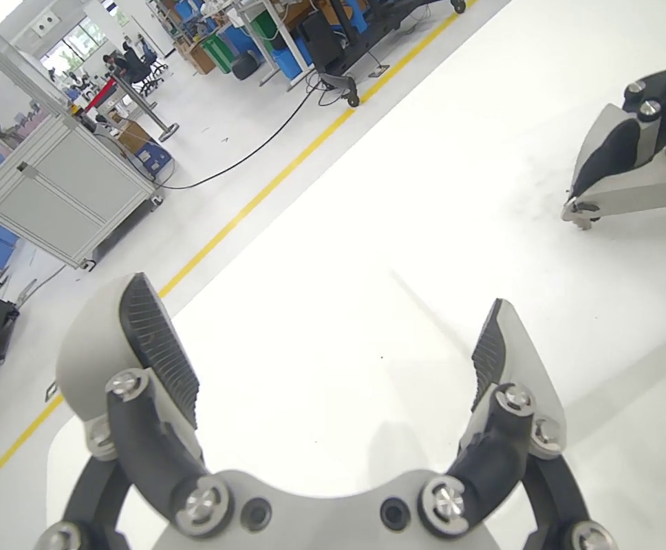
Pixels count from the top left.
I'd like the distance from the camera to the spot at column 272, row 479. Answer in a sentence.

The spot at column 272, row 479 appears at a camera distance of 26.2 centimetres.

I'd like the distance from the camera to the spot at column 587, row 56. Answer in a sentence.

The spot at column 587, row 56 appears at a camera distance of 34.5 centimetres.

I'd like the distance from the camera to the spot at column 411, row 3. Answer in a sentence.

The spot at column 411, row 3 appears at a camera distance of 207.2 centimetres.

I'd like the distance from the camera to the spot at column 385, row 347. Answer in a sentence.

The spot at column 385, row 347 appears at a camera distance of 27.8 centimetres.

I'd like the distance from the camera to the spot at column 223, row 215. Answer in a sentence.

The spot at column 223, row 215 appears at a camera distance of 212.5 centimetres.

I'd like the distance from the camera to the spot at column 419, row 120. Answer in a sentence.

The spot at column 419, row 120 appears at a camera distance of 42.8 centimetres.

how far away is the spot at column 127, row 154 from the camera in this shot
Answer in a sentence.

From the viewpoint of this photo, the spot at column 127, row 154 is 297.5 centimetres away.

